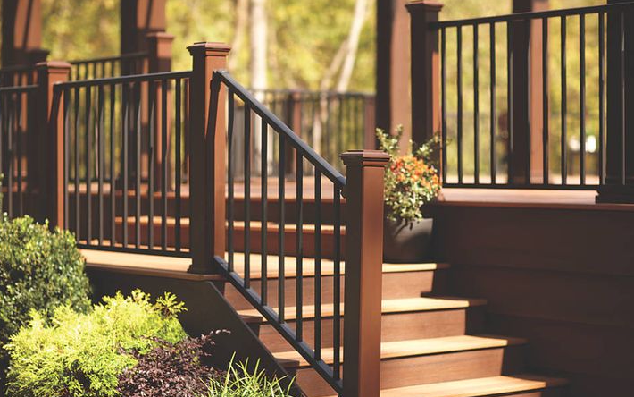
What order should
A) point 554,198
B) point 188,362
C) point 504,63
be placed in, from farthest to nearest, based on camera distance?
point 504,63, point 554,198, point 188,362

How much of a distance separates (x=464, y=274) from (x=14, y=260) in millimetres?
2696

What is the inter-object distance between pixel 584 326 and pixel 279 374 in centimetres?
179

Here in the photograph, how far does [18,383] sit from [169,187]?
293cm

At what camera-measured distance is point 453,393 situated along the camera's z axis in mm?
5377

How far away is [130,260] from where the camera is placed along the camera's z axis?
6686mm

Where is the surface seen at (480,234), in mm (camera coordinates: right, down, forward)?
(992, 219, 6271)

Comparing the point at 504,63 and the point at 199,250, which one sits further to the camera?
the point at 504,63

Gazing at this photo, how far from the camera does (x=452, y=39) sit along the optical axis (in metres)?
27.8

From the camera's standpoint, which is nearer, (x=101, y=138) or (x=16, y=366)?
(x=16, y=366)

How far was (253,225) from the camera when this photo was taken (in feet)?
22.9

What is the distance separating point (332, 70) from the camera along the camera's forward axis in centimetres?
2815

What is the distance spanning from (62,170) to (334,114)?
71.0 feet

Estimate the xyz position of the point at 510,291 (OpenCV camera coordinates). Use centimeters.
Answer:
(115, 55, 616)

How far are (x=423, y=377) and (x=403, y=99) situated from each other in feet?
8.99

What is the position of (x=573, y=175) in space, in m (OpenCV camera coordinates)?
(3.92, -0.35, 15.81)

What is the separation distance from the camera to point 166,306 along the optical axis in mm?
5831

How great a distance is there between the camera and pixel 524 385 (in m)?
5.63

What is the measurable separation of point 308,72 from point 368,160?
2316 centimetres

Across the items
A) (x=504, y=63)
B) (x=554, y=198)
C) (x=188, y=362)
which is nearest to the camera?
(x=188, y=362)

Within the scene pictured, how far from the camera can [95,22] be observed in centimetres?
2699

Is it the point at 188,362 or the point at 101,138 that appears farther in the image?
the point at 101,138

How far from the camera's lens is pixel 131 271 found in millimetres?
6135
